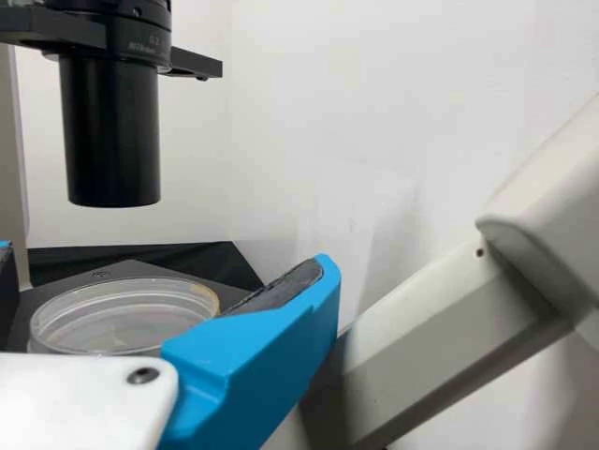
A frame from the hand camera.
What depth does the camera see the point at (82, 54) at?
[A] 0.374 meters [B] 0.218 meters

B

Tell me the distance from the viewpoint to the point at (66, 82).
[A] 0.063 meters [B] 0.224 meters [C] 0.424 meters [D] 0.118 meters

B

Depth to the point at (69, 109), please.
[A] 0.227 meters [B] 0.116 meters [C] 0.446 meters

A

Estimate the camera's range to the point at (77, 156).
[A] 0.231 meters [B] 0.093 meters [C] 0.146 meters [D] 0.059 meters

A

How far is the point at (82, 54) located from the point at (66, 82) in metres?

0.018 meters.

